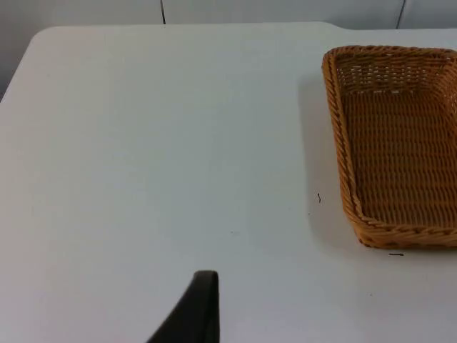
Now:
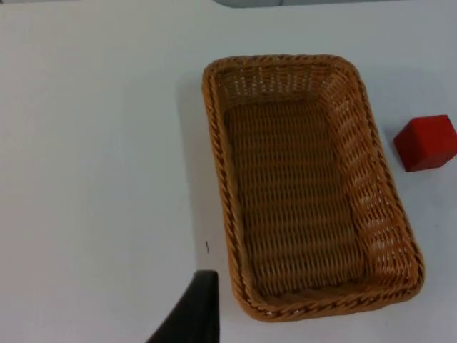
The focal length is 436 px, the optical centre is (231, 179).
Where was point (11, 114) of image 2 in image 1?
[166, 94]
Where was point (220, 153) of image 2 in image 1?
[336, 110]
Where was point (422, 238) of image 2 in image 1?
out of view
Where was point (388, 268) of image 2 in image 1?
out of view
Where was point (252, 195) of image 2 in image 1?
[364, 158]
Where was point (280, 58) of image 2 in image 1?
[394, 49]
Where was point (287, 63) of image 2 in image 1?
[401, 52]
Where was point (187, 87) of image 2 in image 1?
[307, 83]
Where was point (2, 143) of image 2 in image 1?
[157, 112]
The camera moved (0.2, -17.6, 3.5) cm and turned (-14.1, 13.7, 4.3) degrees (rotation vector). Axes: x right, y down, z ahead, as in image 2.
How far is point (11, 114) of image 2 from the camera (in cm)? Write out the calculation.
In image 1: (166, 94)
Lens distortion: small
Corrected for the turn = (166, 94) rotated by (14.1, -13.7, -4.3) degrees = (30, -27)
Parallax in y = -27 - 114 = -141 px
Pixels from centre = -27 - 179 = -206 px
Depth = (focal length × move down - pixels from centre × move ahead) / parallax = (436 × (-17.6) - (-206) × 3.5) / (-141) = (-7673.6 - (-721)) / (-141) = -6952.6 / (-141) = 49.3 cm
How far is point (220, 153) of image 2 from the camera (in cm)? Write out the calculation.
In image 1: (336, 110)
Lens distortion: small
Corrected for the turn = (336, 110) rotated by (14.1, -13.7, -4.3) degrees = (223, -8)
Parallax in y = -8 - 153 = -161 px
Pixels from centre = -8 - 179 = -187 px
Depth = (focal length × move down - pixels from centre × move ahead) / parallax = (436 × (-17.6) - (-187) × 3.5) / (-161) = (-7673.6 - (-654.5)) / (-161) = -7019.1 / (-161) = 43.6 cm
